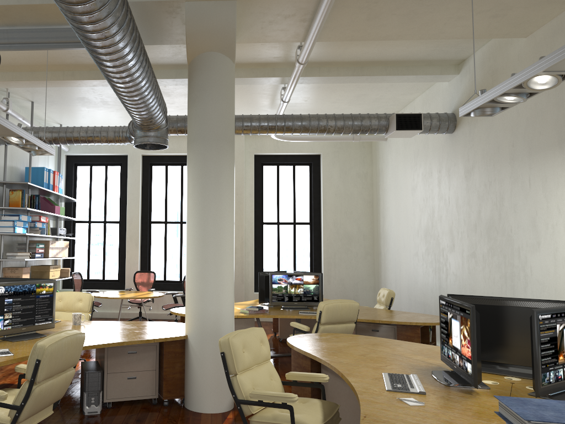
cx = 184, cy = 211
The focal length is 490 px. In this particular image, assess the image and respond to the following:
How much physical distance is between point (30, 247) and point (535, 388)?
8113mm

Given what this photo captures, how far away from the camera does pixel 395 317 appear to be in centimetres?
671

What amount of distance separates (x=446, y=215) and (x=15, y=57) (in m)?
7.06

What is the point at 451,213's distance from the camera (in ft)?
24.8

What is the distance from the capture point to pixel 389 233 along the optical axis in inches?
405

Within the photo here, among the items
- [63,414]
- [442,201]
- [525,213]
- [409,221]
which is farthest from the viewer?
[409,221]

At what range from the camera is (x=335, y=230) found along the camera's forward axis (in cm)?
1144

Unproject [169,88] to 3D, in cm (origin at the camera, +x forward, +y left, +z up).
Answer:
(856, 27, 216)

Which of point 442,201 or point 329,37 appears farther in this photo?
point 442,201

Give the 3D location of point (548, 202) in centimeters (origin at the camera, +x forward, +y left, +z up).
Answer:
(532, -395, 11)

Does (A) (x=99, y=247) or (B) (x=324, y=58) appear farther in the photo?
(A) (x=99, y=247)

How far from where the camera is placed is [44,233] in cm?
998

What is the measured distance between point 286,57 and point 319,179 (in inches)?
203

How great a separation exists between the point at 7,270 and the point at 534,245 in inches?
308

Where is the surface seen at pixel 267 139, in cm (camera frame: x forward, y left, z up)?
(1173, -198, 173)

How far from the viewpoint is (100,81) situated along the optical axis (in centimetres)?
780

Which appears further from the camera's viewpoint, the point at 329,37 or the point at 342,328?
the point at 342,328

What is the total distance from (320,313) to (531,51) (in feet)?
12.8

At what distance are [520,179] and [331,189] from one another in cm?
573

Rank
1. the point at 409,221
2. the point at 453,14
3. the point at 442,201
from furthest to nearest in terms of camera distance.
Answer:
the point at 409,221 → the point at 442,201 → the point at 453,14

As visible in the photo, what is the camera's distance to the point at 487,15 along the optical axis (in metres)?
5.19

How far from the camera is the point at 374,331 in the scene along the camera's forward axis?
6.70 m

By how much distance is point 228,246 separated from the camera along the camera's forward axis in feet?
16.7
